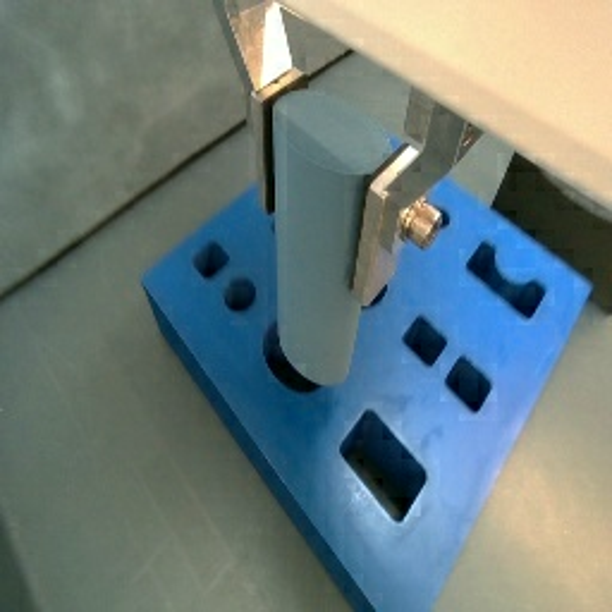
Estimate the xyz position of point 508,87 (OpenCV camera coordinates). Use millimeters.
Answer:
(35, -28, 62)

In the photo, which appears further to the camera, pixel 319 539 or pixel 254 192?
pixel 254 192

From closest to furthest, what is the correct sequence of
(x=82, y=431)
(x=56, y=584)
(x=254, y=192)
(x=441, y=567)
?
(x=441, y=567) → (x=56, y=584) → (x=82, y=431) → (x=254, y=192)

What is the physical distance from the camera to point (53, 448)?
25.5 cm

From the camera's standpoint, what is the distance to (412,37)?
0.226ft

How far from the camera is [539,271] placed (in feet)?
0.884

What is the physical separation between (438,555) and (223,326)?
0.157 meters

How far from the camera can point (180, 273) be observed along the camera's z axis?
26.2 centimetres

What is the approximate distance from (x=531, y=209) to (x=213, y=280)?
27.5cm

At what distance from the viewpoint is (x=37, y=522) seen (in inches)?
9.20

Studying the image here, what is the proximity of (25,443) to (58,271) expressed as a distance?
0.387 ft

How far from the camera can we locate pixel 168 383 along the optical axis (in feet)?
0.913

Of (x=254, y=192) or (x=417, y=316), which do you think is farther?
(x=254, y=192)

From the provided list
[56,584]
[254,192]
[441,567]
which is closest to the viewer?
[441,567]

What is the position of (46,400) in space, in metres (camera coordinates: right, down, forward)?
(-0.184, 0.050, 0.271)

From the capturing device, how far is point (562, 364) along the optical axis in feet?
0.960

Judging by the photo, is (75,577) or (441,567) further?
(75,577)

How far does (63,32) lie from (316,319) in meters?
0.321

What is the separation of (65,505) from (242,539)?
0.116m

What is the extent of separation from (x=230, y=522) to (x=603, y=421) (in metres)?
0.272

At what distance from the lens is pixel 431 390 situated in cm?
22.6

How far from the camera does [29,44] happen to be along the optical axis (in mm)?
307

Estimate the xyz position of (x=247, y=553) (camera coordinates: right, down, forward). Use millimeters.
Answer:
(-31, 112, 228)
